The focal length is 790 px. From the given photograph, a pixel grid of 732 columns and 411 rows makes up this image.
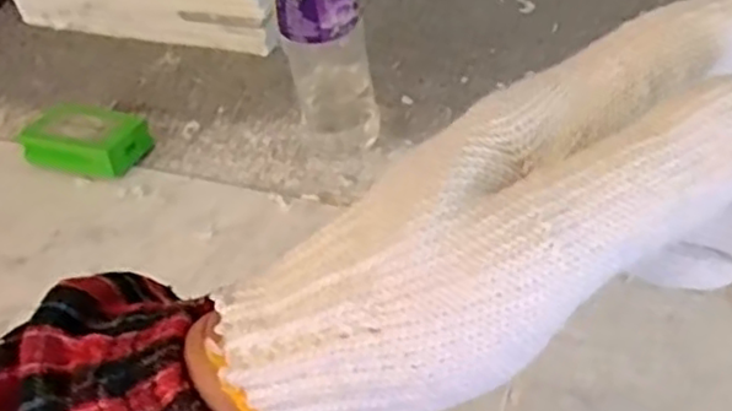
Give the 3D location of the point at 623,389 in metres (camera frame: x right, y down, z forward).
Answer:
(0.168, 0.119, 0.503)

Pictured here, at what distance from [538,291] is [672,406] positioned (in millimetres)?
390

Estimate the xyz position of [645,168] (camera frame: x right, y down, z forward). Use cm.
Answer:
(5.6, -0.7, 15.4)

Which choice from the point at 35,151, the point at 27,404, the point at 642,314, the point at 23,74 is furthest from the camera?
the point at 23,74

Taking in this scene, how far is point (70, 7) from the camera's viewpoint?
0.860m

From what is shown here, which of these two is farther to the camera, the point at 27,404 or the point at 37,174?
the point at 37,174

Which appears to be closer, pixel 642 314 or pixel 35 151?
pixel 642 314

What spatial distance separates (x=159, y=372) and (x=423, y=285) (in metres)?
0.070

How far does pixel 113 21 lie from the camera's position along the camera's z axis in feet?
2.822

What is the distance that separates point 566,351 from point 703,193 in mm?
392

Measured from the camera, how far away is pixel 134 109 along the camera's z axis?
2.549ft

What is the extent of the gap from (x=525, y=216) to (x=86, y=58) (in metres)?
0.788

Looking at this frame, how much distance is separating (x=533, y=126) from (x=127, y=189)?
56.4cm

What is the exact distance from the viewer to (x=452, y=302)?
0.513ft

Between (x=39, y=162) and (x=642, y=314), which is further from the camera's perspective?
(x=39, y=162)

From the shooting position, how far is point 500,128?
0.567ft

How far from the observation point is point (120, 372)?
19.2cm

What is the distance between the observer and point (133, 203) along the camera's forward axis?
0.674m

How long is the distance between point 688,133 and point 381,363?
0.256 ft

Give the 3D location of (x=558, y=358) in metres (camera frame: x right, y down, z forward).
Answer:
(0.130, 0.103, 0.523)

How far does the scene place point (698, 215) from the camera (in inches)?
6.11

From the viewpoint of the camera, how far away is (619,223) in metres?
0.153

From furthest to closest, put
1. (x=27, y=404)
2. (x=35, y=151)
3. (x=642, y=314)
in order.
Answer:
(x=35, y=151) > (x=642, y=314) > (x=27, y=404)
